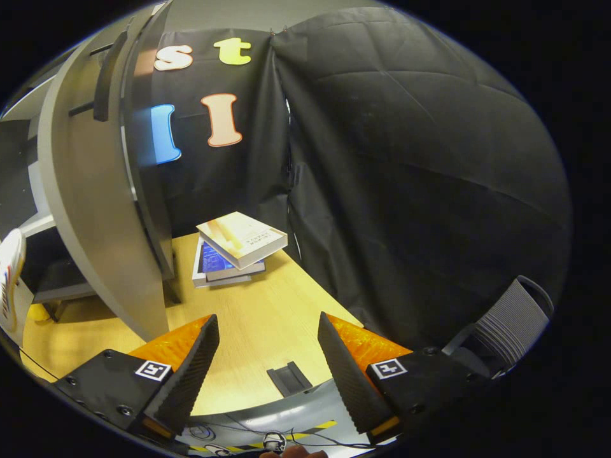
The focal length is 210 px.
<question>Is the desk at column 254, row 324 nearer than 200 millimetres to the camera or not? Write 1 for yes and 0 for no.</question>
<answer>0</answer>
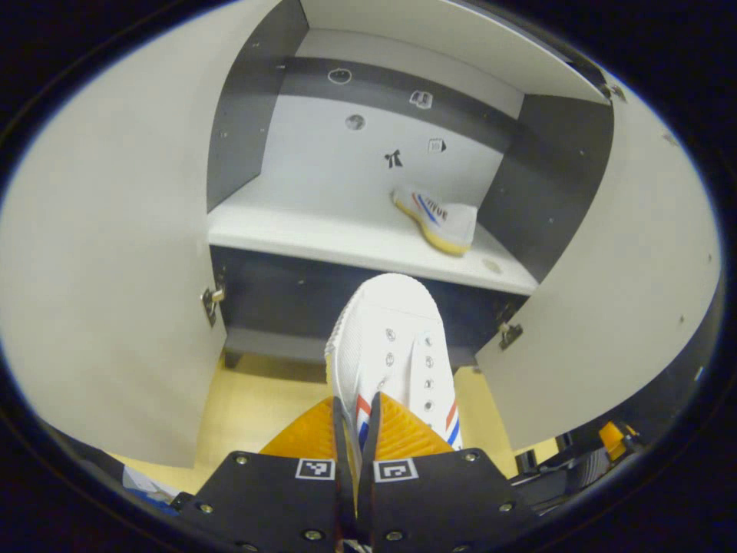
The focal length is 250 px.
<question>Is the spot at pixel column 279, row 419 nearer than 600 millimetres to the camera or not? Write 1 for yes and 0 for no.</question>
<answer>1</answer>
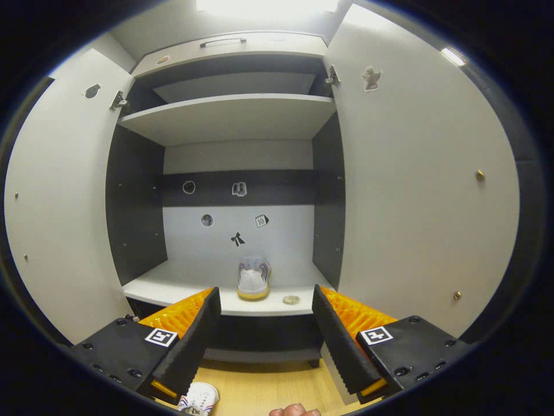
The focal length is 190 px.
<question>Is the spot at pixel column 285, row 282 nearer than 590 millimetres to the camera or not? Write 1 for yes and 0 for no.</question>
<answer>1</answer>
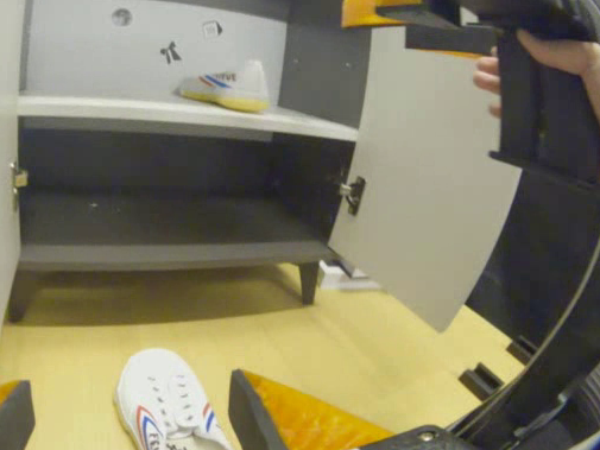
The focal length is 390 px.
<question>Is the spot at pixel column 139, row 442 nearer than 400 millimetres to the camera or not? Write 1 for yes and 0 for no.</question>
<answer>1</answer>
